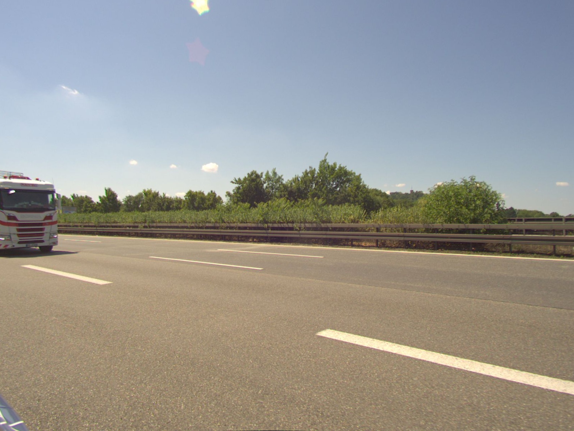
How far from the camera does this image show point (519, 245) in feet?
46.5

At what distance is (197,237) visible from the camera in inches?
1024

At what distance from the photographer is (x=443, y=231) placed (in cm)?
1556

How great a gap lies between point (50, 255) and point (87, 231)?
20369mm

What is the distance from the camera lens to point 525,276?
8.90 metres

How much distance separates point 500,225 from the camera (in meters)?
14.1

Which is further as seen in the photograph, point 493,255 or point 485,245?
point 485,245

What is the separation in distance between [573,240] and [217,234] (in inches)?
707

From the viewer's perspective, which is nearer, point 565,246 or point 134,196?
point 565,246

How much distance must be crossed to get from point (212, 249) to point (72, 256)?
20.3 feet

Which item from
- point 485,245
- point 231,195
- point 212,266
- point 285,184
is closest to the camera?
point 212,266

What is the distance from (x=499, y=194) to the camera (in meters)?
15.9

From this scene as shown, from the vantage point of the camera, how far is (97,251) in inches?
671

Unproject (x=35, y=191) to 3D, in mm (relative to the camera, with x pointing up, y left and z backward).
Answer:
(1215, 13249, -18278)

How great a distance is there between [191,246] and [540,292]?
16464 millimetres

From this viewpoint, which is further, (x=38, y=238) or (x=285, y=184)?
(x=285, y=184)

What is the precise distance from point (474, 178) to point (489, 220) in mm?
2136

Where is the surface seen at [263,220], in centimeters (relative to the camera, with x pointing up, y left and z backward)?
(-29, 145, -2144)

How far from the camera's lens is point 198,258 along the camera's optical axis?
13.8 meters

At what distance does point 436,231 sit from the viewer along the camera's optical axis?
15.7 meters

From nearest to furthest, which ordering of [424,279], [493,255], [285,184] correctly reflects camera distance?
[424,279], [493,255], [285,184]

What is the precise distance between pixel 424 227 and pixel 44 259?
15.8 meters

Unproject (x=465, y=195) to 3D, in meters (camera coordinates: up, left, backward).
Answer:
(0.85, -7.68, -15.77)
